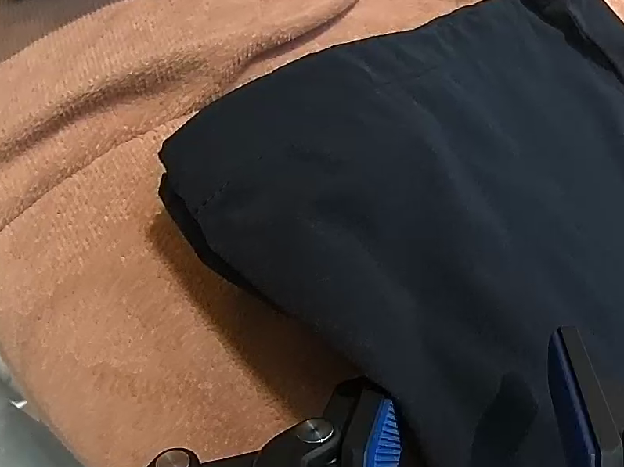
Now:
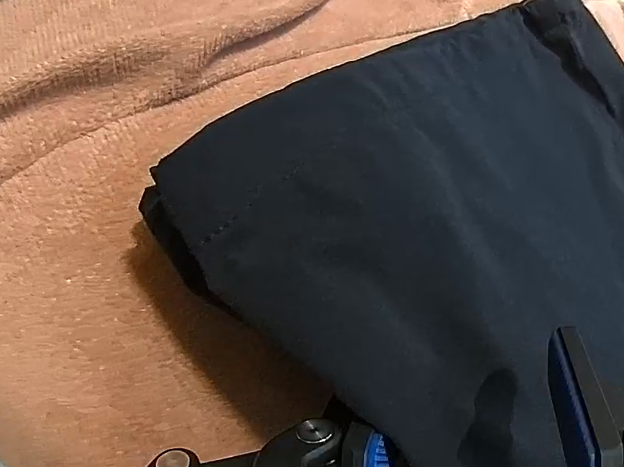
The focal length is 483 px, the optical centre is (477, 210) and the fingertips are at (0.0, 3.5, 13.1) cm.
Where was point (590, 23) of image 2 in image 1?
out of view
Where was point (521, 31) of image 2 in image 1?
[519, 10]
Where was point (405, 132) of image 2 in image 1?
[398, 102]
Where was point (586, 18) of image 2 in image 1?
out of view
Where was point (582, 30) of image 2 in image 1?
[581, 2]
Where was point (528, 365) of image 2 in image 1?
[541, 330]
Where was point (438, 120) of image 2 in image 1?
[437, 92]
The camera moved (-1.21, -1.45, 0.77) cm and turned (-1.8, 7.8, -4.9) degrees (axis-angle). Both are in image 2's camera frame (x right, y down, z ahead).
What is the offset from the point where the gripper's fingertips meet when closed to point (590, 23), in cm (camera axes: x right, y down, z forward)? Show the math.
Same point in image 1: out of view, so can't triangulate
Depth ≈ 22.7 cm
Right of the camera ≈ 5.7 cm
Down from the camera ≈ -9.5 cm
Offset = (right, down, depth) - fingertips = (5.7, -9.5, 22.7) - (0.0, 3.5, 13.1) = (5.7, -13.0, 9.6) cm
Between the fingers? no
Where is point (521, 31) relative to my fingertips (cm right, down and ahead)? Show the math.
Same point in image 1: (519, 10)
Lens distortion: too large to triangulate
Depth ≈ 20.6 cm
Right of the camera ≈ 2.0 cm
Down from the camera ≈ -8.1 cm
Offset = (right, down, depth) - fingertips = (2.0, -8.1, 20.6) - (0.0, 3.5, 13.1) = (2.0, -11.6, 7.5) cm
Between the fingers? no
